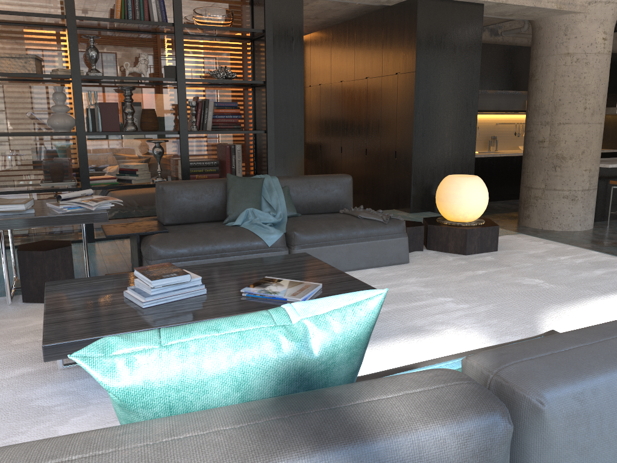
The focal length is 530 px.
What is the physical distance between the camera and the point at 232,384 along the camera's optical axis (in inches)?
35.0

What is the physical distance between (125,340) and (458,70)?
653 centimetres

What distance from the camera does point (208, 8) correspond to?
5430 millimetres

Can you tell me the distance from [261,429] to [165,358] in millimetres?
201

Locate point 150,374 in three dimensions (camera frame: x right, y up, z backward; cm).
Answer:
(-25, -23, -86)

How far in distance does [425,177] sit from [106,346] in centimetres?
619

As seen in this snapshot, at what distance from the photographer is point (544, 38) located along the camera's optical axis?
7.63 meters

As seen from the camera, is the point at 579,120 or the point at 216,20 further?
the point at 579,120

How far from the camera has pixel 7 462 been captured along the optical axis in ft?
2.36

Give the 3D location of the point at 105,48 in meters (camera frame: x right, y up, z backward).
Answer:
(-2.07, 1.86, -5.45)

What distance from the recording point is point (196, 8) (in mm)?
5481

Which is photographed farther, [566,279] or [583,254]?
[583,254]

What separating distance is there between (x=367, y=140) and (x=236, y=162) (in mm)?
2365

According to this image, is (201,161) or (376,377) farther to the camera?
(201,161)

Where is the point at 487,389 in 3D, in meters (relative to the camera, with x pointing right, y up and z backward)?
(0.31, -0.27, -0.93)

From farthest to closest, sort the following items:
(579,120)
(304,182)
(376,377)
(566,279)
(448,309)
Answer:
(579,120)
(304,182)
(566,279)
(448,309)
(376,377)

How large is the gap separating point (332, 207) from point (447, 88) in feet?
9.89

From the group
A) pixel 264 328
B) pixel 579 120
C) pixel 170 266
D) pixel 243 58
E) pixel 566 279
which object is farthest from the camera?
pixel 579 120

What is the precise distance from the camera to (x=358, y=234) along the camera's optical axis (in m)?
4.09

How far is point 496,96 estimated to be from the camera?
457 inches

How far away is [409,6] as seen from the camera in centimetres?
639

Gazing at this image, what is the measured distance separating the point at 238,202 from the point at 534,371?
3.23m

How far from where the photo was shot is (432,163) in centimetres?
675
